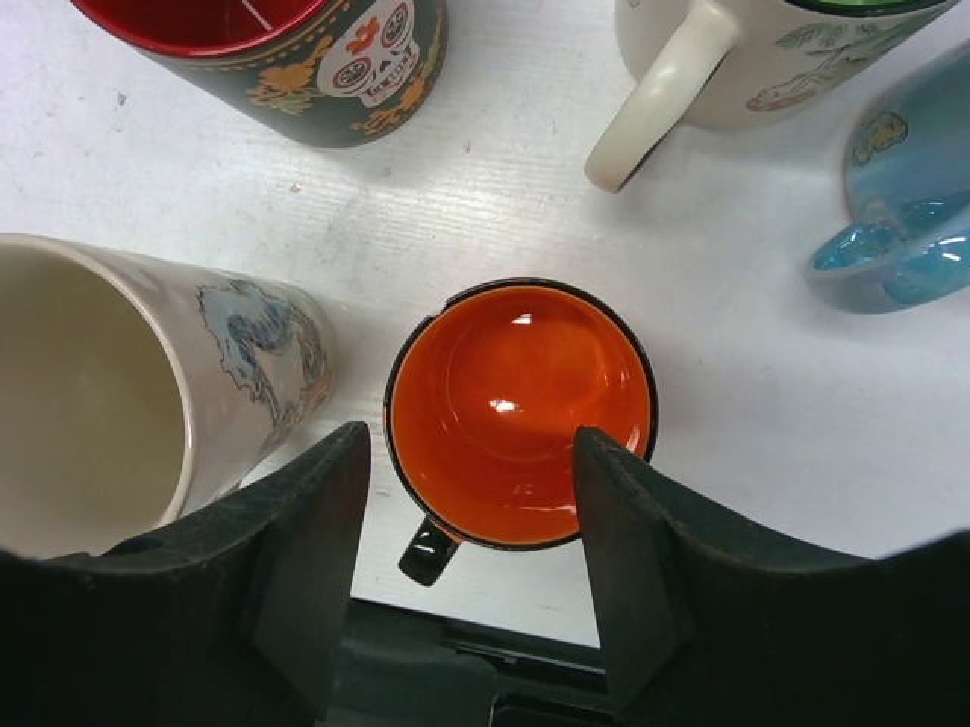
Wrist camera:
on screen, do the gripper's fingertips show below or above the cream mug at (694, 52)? Below.
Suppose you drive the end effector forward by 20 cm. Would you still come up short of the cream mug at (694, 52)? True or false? False.
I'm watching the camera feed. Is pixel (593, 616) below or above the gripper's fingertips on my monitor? Below.
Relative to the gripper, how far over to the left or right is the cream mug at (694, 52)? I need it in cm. 6 cm right.
